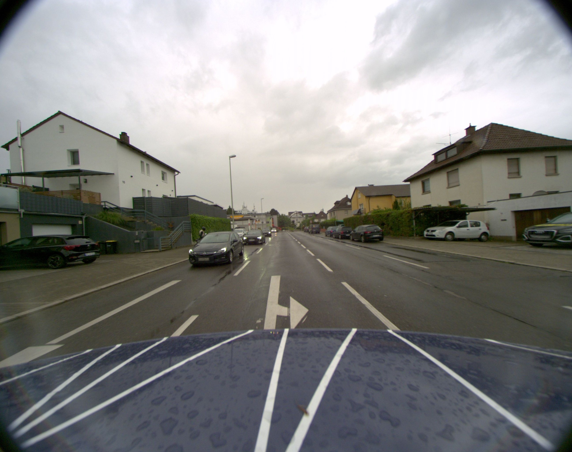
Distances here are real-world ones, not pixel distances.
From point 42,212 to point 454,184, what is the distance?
31.0m

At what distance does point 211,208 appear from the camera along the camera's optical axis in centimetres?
2632

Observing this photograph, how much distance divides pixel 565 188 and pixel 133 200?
36.4 metres

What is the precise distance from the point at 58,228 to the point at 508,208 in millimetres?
30641

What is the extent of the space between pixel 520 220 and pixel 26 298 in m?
24.9

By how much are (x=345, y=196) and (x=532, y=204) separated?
51064mm

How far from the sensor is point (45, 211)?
470 inches

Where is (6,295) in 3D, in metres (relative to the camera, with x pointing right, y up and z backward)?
(-7.74, -1.84, -5.54)

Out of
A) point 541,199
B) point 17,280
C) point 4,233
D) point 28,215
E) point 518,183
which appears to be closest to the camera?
point 17,280

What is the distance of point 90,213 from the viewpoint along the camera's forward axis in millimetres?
14823

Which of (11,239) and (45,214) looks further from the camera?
(45,214)

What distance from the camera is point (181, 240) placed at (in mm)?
17515

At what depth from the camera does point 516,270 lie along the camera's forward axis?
6597mm

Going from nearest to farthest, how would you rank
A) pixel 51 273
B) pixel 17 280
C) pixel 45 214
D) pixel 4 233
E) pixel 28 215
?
1. pixel 17 280
2. pixel 51 273
3. pixel 4 233
4. pixel 28 215
5. pixel 45 214

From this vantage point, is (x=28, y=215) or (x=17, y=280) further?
(x=28, y=215)

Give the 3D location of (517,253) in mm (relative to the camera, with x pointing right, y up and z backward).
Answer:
(10022, -1080, -8747)

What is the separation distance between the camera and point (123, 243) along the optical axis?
1423 cm

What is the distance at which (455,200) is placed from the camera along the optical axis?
733 inches

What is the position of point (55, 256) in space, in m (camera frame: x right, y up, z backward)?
(-9.95, -1.21, -8.61)

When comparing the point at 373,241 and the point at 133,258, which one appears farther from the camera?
the point at 373,241

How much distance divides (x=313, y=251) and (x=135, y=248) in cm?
1252

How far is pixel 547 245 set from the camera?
845 cm

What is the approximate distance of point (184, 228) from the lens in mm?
19555
